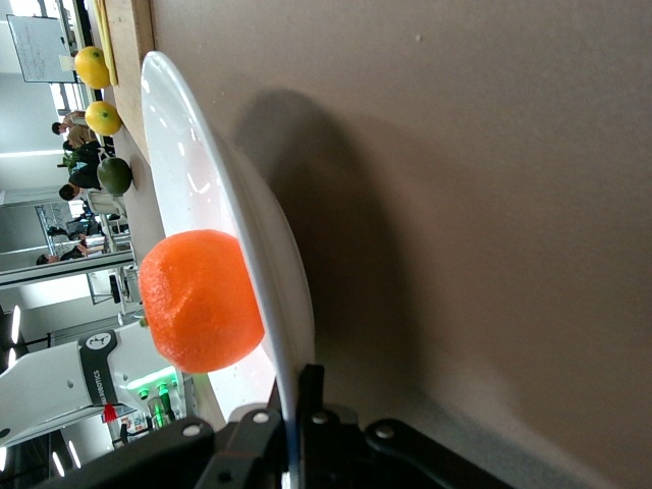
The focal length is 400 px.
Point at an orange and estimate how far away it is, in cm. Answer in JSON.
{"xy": [202, 315], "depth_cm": 16.9}
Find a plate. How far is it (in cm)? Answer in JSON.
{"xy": [209, 187], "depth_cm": 23.6}
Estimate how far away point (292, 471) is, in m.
0.123
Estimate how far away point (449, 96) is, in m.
0.103
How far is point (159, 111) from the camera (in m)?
0.219
